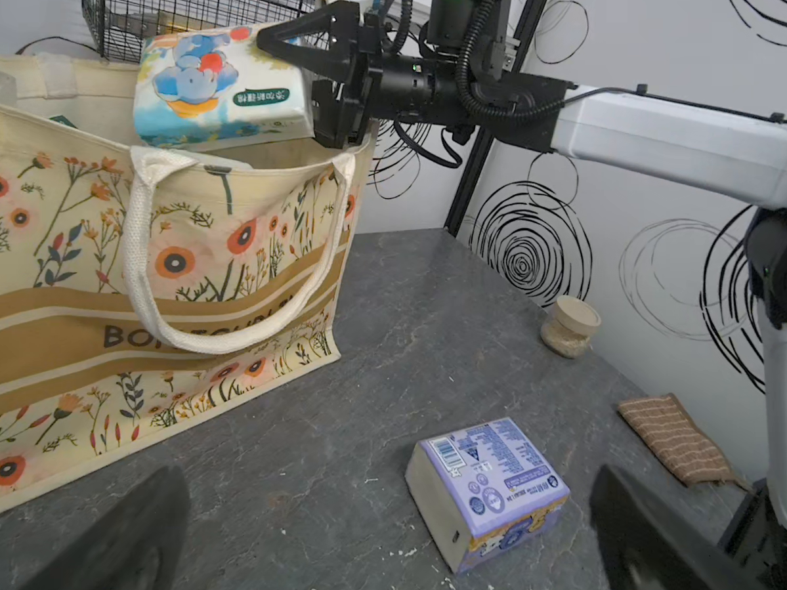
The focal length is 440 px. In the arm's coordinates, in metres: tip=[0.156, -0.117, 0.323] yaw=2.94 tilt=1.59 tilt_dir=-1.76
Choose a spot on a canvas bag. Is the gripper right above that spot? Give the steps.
Canvas bag: pixel (52, 256)
Where the gripper would land: below the picture
Gap right in the picture ≈ -0.204 m
Gap up in the picture ≈ 0.196 m
Picture right, in the arm's axes = (cos(yaw), sin(yaw)) = (cos(2.94), sin(2.94)) = (-0.980, 0.200)
Picture up, in the arm's axes = (-sin(yaw), cos(yaw)) = (-0.200, -0.980)
Move = gap right × picture right + gap up × picture up = -0.204 × (-0.980, 0.200) + 0.196 × (-0.200, -0.980) = (0.161, -0.233) m
New position = tip + move = (0.156, -0.117) + (0.161, -0.233) = (0.317, -0.350) m
Length of the move = √(0.161² + (-0.233)²) = 0.283 m
Lined up (within 0.02 m)? 0.283 ≥ 0.02, so no
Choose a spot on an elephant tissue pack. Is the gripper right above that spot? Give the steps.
Elephant tissue pack: pixel (215, 84)
Where the gripper would land: below the picture
Gap right in the picture ≈ -0.149 m
Gap up in the picture ≈ 0.308 m
Picture right, in the arm's axes = (cos(yaw), sin(yaw)) = (cos(2.94), sin(2.94)) = (-0.980, 0.200)
Picture up, in the arm's axes = (-sin(yaw), cos(yaw)) = (-0.200, -0.980)
Move = gap right × picture right + gap up × picture up = -0.149 × (-0.980, 0.200) + 0.308 × (-0.200, -0.980) = (0.084, -0.332) m
New position = tip + move = (0.156, -0.117) + (0.084, -0.332) = (0.240, -0.449) m
Length of the move = √(0.084² + (-0.332)²) = 0.342 m
Lined up (within 0.02 m)? 0.342 ≥ 0.02, so no
